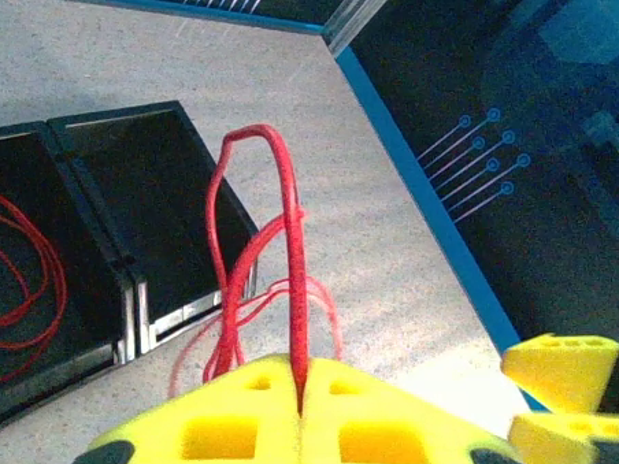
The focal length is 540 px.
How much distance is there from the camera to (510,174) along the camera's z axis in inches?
28.01

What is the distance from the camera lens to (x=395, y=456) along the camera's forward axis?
75mm

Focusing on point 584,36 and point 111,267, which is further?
point 584,36

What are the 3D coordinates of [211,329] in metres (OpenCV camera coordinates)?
(-0.085, 0.084, 0.467)

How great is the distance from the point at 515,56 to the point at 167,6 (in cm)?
44.9

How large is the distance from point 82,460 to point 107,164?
0.45 m

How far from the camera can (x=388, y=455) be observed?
0.07m

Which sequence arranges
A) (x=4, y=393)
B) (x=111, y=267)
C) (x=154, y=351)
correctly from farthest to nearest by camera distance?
1. (x=154, y=351)
2. (x=111, y=267)
3. (x=4, y=393)

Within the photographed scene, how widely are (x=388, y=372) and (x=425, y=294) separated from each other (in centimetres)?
13.0

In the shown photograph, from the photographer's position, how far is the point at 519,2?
662 mm

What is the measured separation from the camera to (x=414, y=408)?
75 millimetres

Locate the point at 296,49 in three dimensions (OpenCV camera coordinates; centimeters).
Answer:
(-1.9, -26.5, 75.8)

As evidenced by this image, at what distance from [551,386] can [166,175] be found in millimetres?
349

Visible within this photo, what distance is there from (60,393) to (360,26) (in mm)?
699

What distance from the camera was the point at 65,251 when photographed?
389 millimetres

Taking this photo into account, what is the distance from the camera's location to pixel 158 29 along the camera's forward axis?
0.61 metres

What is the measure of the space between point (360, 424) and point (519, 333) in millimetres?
730

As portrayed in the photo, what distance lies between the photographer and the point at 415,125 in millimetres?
803

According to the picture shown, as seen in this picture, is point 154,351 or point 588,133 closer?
point 154,351

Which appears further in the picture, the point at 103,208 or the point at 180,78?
the point at 180,78

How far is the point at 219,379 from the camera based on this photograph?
82mm

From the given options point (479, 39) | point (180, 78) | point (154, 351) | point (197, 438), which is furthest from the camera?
point (479, 39)

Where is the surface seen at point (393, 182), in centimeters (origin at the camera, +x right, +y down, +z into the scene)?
(11.5, -6.8, 73.2)
